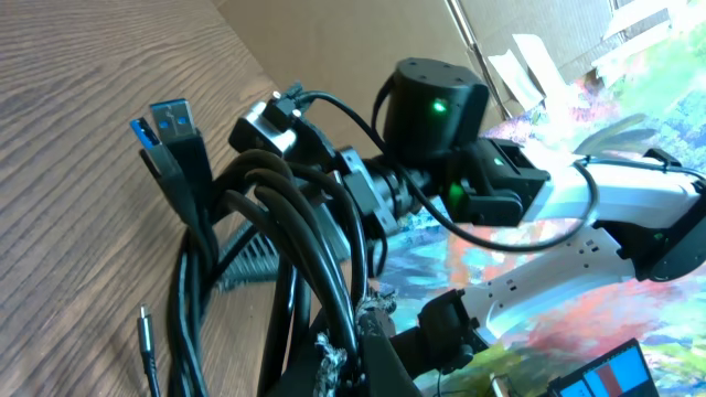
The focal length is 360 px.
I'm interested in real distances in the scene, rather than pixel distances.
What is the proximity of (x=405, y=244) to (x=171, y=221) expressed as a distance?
876 millimetres

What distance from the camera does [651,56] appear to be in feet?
2.932

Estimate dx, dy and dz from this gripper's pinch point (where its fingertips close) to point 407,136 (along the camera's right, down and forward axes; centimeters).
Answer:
(4.1, -8.1, 17.6)

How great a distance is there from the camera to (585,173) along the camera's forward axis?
0.328 m

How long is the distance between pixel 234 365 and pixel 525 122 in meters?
0.923

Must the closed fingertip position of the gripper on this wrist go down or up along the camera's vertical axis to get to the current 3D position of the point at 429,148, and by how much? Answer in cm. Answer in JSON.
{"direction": "up", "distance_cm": 7.3}

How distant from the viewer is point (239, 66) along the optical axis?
2.325 feet

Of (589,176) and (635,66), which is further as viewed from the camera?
(635,66)

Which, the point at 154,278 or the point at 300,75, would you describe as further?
the point at 300,75

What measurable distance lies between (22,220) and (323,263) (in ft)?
0.803

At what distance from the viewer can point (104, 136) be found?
1.026 ft

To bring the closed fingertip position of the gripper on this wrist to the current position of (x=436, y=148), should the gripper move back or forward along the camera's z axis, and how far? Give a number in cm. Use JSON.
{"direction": "forward", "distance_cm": 18.3}

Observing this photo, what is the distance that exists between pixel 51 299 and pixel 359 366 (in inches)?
9.24

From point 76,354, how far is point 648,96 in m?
1.263

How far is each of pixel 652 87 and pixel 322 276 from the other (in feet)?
3.981

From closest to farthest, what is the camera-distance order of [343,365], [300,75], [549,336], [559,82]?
[343,365], [300,75], [559,82], [549,336]

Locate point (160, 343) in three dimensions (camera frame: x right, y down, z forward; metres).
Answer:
(-0.141, 0.105, 0.259)

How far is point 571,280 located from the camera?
421 millimetres

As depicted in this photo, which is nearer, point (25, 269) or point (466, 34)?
point (25, 269)

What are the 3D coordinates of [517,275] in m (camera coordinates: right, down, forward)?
(0.211, 0.098, 0.459)

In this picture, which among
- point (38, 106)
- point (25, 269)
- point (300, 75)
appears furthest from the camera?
point (300, 75)

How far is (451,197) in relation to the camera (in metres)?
0.298

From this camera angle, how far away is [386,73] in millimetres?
848

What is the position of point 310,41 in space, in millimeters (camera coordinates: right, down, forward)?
(-99, -357, 807)

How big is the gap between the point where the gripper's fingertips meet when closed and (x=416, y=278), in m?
1.166

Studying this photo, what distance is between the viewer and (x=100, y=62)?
1.178ft

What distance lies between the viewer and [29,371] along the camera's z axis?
0.616 ft
